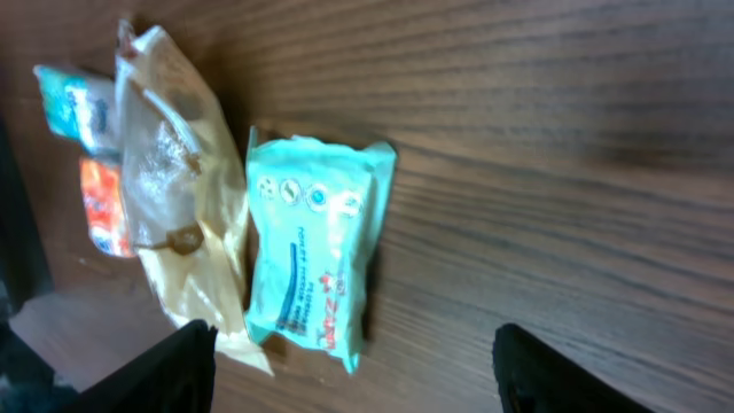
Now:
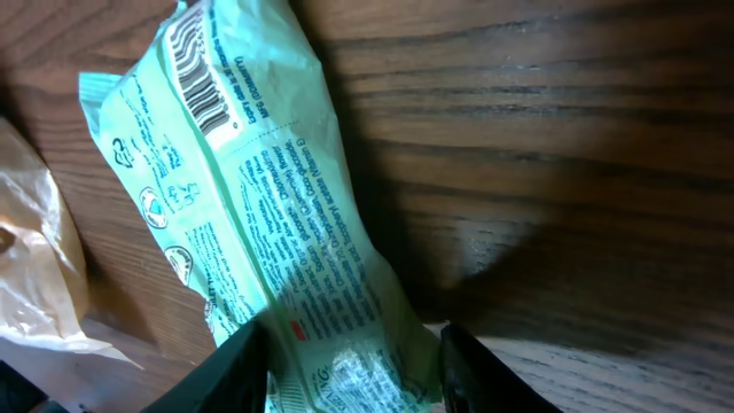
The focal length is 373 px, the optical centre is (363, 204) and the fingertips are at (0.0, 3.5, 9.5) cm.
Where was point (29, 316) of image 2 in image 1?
[206, 312]
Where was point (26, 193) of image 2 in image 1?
[227, 208]
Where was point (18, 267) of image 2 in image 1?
[203, 267]
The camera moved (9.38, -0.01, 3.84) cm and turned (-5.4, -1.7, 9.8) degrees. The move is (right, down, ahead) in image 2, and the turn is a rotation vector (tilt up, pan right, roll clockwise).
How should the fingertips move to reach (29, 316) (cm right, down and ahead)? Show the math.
In image 1: (206, 312)
Lens distortion: small
With the camera's turn undone = (206, 312) rotated by (5.4, 1.7, -9.8) degrees = (239, 297)
Shift in x = 239 - 29 = 210 px
Pixels from centre = 239 - 363 = -124 px
Depth = (focal length · move right - pixels from centre · move ahead) / shift = (373 · 9.38 - (-124) · 3.84) / 210 = (3498.74 - (-476.16)) / 210 = 3974.9 / 210 = 18.9 cm
Right of the camera ≈ -17.1 cm
Down from the camera ≈ 5.7 cm
From the fingertips = (right, down, depth) - fingertips = (-17.1, 5.7, 18.9) - (0.0, 3.5, 9.5) = (-17.1, 2.2, 9.4) cm
Between the fingers? no
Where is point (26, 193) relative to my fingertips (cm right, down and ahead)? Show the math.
In image 1: (227, 208)
Lens distortion: small
With the camera's turn undone = (227, 208) rotated by (5.4, 1.7, -9.8) degrees = (239, 195)
Shift in x = 239 - 26 = 213 px
Pixels from centre = 239 - 363 = -124 px
Depth = (focal length · move right - pixels from centre · move ahead) / shift = (373 · 9.38 - (-124) · 3.84) / 213 = (3498.74 - (-476.16)) / 213 = 3974.9 / 213 = 18.7 cm
Right of the camera ≈ -17.1 cm
Down from the camera ≈ -0.6 cm
From the fingertips = (right, down, depth) - fingertips = (-17.1, -0.6, 18.7) - (0.0, 3.5, 9.5) = (-17.1, -4.1, 9.2) cm
Between the fingers? no
